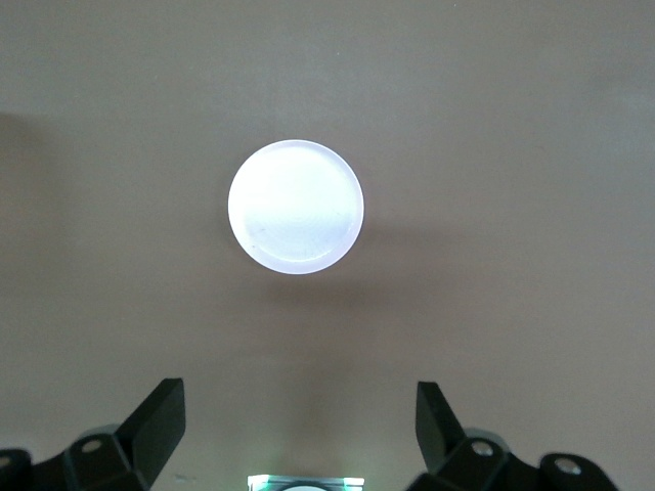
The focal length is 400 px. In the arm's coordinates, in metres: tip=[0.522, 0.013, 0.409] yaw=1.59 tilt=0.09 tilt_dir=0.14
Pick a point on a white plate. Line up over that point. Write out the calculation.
White plate: pixel (296, 206)
Spot straight below the gripper: (316, 229)
Error right in the picture ~ -0.027 m
Error up in the picture ~ 0.035 m
Picture right, in the arm's axes = (cos(yaw), sin(yaw)) = (cos(1.59), sin(1.59)) = (-0.019, 1.000)
Picture up, in the arm's axes = (-sin(yaw), cos(yaw)) = (-1.000, -0.019)
Move = error right * picture right + error up * picture up = -0.027 * (-0.019, 1.000) + 0.035 * (-1.000, -0.019) = (-0.034, -0.028) m
New position = tip + move = (0.522, 0.013) + (-0.034, -0.028) = (0.488, -0.015) m
Length of the move = sqrt((-0.034)**2 + (-0.028)**2) = 0.044 m
Lined up to begin with (within 0.02 m)? 0.044 >= 0.02, so no
